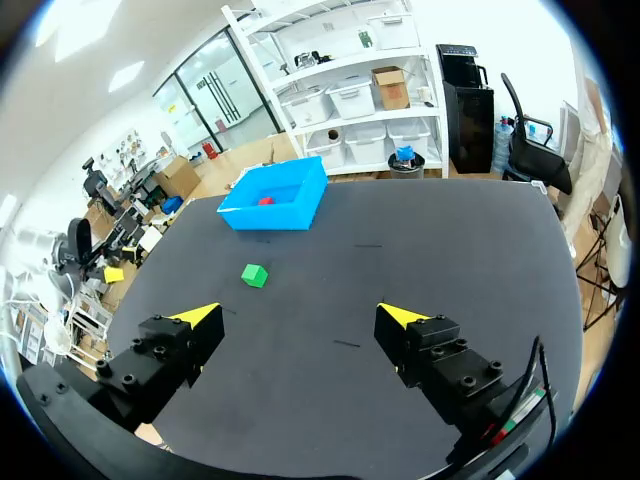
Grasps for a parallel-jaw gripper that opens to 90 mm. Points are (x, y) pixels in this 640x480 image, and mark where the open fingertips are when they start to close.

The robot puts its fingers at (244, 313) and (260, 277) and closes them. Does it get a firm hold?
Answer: No

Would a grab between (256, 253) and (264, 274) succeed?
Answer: No

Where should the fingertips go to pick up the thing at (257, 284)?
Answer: [[252, 296], [266, 262]]

